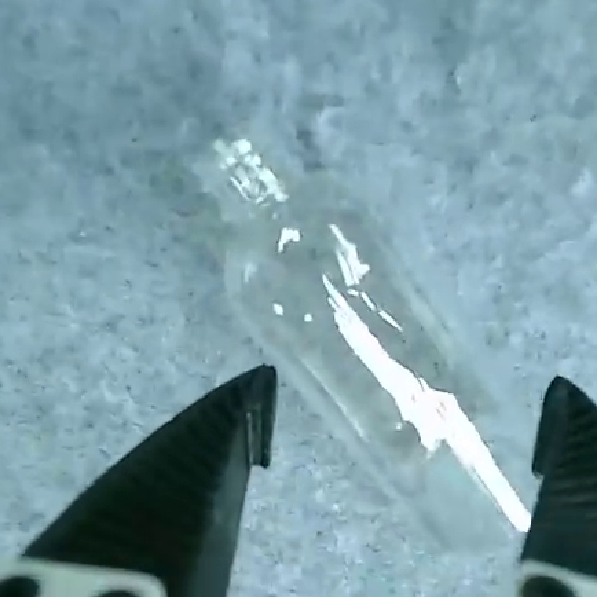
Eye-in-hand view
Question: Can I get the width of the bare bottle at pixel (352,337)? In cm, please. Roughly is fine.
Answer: Roughly 4 centimetres.

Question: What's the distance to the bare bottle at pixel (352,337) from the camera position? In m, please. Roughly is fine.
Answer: Roughly 0.17 metres.

